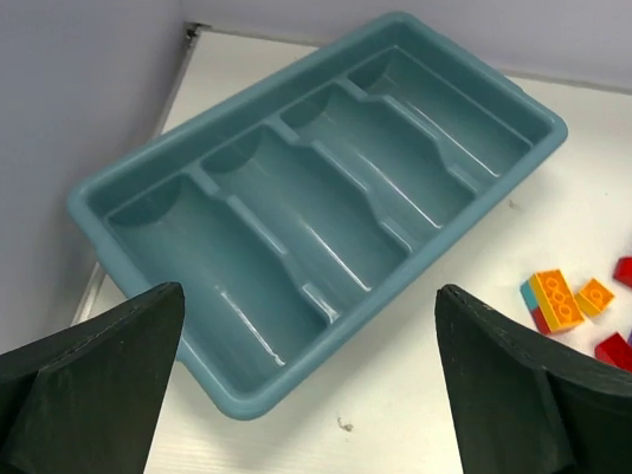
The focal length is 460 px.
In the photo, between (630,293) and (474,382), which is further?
(630,293)

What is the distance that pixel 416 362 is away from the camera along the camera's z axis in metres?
0.489

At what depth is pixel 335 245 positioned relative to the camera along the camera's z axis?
0.542m

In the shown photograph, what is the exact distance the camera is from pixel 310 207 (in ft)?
1.847

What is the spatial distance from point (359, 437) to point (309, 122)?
0.402 metres

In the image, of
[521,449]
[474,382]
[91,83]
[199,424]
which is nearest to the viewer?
[521,449]

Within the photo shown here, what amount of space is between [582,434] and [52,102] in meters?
0.488

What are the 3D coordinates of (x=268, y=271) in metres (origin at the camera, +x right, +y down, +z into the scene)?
(-0.051, 0.037, 0.495)

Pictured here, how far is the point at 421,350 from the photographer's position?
49.6 centimetres

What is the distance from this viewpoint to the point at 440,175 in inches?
22.38

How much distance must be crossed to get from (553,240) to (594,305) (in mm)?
100

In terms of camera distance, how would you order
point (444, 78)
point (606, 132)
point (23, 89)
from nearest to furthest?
point (23, 89) → point (444, 78) → point (606, 132)

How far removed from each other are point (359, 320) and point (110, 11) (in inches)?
16.85

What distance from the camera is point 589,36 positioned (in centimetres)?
67.8

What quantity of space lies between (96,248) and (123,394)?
369 millimetres

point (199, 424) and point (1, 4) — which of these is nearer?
point (1, 4)

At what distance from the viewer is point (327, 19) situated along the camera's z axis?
2.341 ft

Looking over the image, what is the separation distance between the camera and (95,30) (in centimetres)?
48.4

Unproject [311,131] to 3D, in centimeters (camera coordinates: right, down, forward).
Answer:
(-0.5, -14.3, 63.1)

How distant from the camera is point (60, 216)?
0.473 metres

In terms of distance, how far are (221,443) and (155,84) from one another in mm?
491

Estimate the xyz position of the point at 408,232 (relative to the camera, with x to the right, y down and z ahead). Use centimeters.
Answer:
(11.2, -0.6, 55.6)

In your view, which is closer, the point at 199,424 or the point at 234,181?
the point at 199,424
